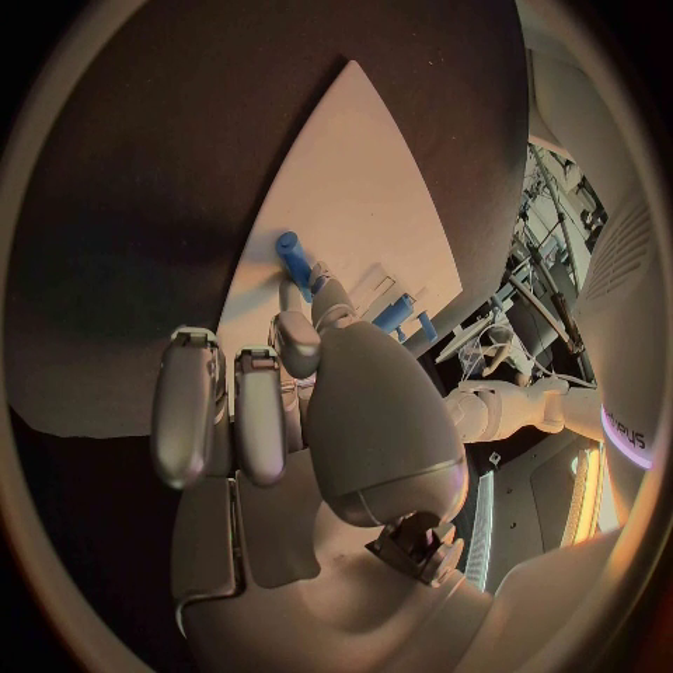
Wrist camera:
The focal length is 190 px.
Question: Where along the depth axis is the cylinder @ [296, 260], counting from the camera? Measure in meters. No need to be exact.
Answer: around 0.11 meters

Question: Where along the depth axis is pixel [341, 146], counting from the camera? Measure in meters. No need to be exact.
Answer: around 0.08 meters

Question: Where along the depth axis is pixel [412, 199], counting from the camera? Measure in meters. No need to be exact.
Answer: around 0.12 meters

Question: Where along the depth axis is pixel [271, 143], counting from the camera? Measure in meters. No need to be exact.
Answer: around 0.07 meters

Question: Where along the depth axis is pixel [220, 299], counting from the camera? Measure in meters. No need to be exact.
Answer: around 0.12 meters

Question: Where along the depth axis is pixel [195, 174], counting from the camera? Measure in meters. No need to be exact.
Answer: around 0.06 meters

